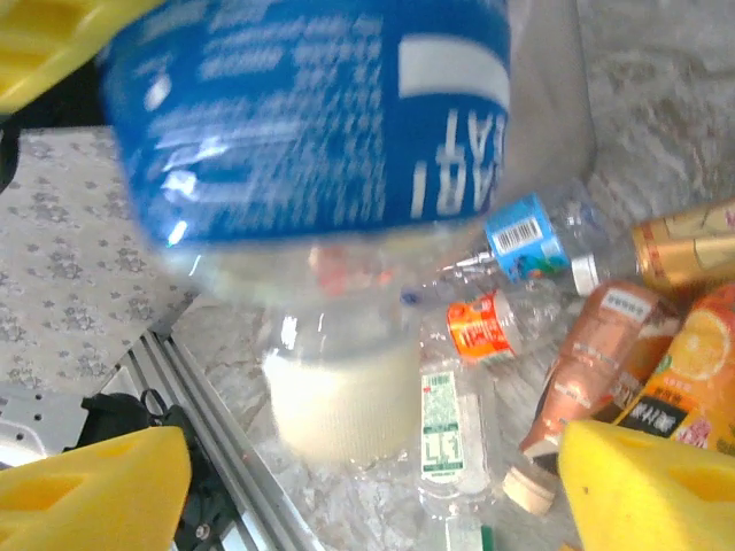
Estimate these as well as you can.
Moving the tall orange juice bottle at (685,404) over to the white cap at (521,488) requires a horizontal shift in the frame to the left.
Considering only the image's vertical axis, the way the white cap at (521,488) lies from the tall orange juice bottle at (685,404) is down.
